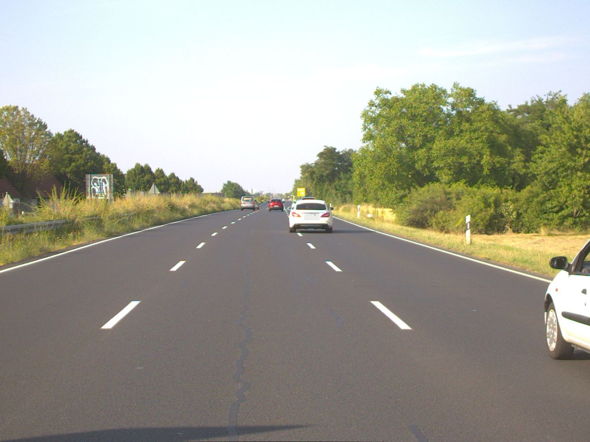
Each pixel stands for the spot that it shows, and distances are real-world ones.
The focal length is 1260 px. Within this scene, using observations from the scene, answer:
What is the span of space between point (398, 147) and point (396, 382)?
67516mm

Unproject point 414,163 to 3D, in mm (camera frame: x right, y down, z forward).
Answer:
(7456, -3561, 79235)

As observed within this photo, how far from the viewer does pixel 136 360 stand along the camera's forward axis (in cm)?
1212

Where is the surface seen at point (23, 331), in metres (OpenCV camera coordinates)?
(-3.19, 1.29, 14.78)

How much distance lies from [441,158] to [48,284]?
58.0 m

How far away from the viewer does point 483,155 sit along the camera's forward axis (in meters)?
77.7

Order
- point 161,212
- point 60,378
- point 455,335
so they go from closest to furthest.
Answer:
point 60,378
point 455,335
point 161,212

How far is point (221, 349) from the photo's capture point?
13.0 meters

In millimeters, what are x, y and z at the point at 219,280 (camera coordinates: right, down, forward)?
(-1406, 1099, 23604)

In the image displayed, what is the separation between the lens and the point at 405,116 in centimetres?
7974

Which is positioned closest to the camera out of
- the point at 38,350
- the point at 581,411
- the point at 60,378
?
the point at 581,411

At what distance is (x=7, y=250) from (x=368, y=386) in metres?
21.3

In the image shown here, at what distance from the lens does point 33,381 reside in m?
10.5

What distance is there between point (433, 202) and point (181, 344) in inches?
2262

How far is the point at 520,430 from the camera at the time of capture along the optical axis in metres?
8.38

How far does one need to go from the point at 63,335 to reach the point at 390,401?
5594 millimetres

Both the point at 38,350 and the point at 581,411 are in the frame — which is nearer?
the point at 581,411

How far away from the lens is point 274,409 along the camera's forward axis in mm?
9203

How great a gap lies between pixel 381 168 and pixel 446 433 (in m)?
70.2

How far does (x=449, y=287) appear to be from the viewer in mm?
22088

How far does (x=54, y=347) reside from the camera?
13.0m

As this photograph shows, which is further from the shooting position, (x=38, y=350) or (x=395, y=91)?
(x=395, y=91)

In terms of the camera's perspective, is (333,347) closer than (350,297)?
Yes
